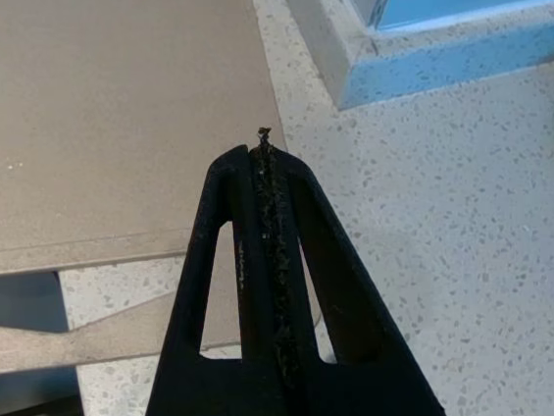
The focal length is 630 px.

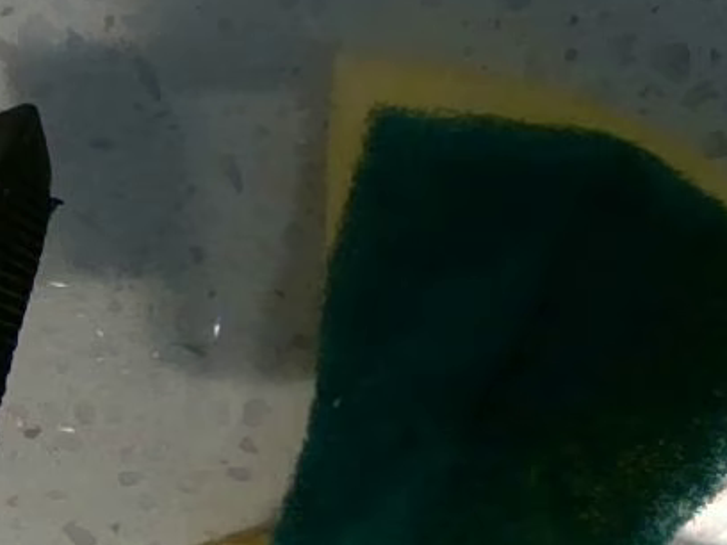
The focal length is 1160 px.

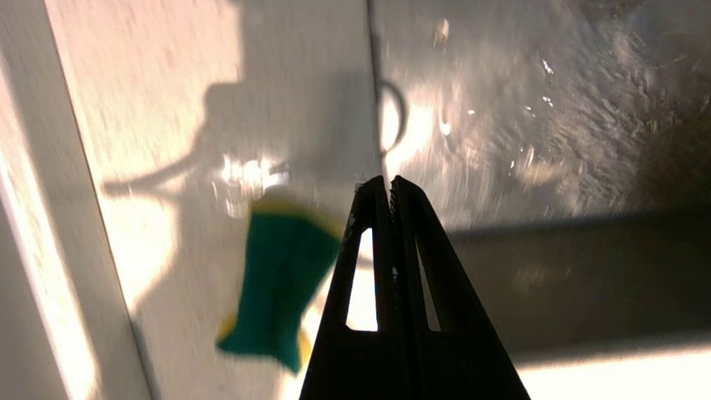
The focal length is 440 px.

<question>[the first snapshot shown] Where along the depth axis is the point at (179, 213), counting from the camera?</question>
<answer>315mm</answer>
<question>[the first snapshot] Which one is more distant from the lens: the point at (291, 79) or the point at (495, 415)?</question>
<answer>The point at (291, 79)</answer>
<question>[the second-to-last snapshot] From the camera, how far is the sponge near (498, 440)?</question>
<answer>133mm</answer>
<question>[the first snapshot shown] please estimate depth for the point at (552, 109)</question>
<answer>365mm</answer>
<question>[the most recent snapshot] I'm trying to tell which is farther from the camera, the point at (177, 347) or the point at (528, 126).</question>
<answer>The point at (528, 126)</answer>
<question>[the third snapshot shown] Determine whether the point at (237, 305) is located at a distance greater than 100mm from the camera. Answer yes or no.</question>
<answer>Yes</answer>
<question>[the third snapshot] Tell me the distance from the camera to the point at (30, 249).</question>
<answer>200mm</answer>
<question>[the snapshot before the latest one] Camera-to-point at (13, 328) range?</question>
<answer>112mm</answer>
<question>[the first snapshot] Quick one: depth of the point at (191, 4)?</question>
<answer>374mm</answer>
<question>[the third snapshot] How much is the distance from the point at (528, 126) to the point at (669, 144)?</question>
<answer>160mm</answer>
